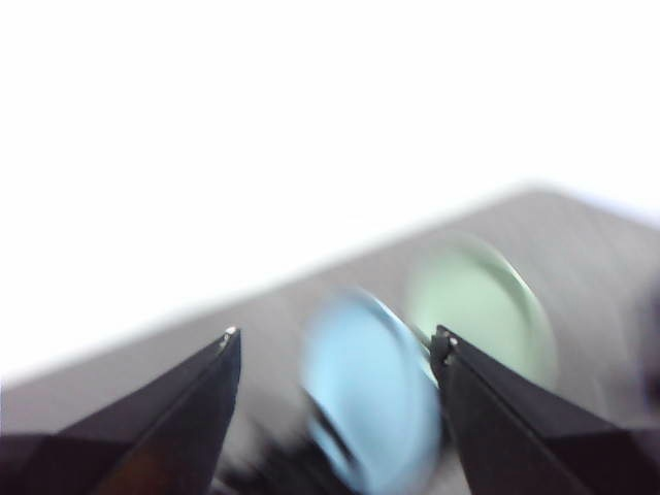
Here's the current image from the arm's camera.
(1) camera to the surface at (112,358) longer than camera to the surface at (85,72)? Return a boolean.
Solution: True
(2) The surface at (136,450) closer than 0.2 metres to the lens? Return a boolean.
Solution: True
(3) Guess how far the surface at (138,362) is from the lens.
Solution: Roughly 0.734 metres.
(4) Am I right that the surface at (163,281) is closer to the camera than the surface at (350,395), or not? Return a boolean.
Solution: False
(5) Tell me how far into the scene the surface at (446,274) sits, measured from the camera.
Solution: Roughly 0.610 metres.
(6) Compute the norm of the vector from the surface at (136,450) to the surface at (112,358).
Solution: Roughly 0.762 metres.
